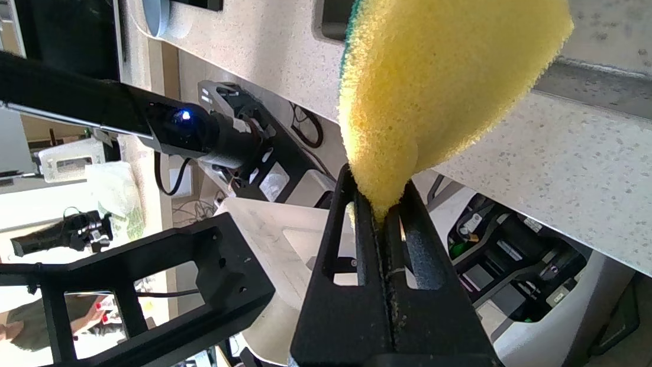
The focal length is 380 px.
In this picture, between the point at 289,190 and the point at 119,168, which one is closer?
the point at 289,190

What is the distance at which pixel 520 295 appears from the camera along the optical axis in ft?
3.601

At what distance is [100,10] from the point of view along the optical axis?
128.2cm

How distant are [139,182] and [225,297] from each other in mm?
1457

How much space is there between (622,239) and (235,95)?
91.15 inches

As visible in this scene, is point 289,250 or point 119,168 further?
point 119,168

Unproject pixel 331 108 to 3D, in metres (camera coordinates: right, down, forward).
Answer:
(0.007, -0.103, 0.523)

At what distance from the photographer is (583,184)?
290mm

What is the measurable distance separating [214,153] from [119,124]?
148mm

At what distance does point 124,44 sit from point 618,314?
5.408ft

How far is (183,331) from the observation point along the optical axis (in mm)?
262

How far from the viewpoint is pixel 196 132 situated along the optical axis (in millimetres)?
576

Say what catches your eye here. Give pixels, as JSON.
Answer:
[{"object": "sponge", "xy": [442, 67]}]

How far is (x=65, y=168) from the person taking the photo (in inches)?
71.35

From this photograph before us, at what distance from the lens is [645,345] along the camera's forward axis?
0.994 meters

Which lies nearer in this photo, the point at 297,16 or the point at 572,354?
the point at 297,16

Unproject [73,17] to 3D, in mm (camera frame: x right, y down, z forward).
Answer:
(-815, -536, 1247)

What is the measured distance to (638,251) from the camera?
0.268 m
